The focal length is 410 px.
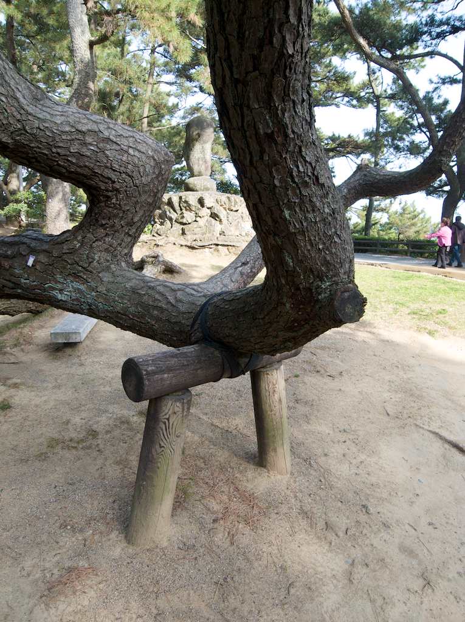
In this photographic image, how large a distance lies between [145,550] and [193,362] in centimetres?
97

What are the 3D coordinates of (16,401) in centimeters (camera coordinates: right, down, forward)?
(-184, 77, 349)

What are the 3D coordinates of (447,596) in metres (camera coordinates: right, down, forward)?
(1.00, 1.34, 1.92)

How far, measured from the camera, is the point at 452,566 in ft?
6.84

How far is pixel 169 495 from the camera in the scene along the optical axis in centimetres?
209

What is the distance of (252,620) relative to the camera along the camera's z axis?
68.5 inches

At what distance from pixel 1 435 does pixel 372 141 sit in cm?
1803

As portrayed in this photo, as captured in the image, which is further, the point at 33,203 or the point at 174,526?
the point at 33,203

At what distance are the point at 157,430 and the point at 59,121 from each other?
1.50m

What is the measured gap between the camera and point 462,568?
2.08 m

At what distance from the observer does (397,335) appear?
555 centimetres

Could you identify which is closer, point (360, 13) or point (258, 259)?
point (258, 259)

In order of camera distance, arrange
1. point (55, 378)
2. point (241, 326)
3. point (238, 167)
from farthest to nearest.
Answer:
point (55, 378) > point (241, 326) > point (238, 167)

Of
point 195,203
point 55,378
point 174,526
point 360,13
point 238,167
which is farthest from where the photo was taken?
point 360,13

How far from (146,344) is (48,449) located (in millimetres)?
2263

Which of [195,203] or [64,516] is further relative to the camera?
[195,203]

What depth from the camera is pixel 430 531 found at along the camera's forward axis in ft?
7.54

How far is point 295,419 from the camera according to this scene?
11.2 ft

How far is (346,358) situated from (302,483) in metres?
2.39

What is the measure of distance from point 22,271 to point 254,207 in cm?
157

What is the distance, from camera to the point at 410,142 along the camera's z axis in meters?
16.0

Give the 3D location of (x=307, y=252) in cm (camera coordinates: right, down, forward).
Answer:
(24, -19, 134)

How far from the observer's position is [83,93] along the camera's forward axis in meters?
8.41
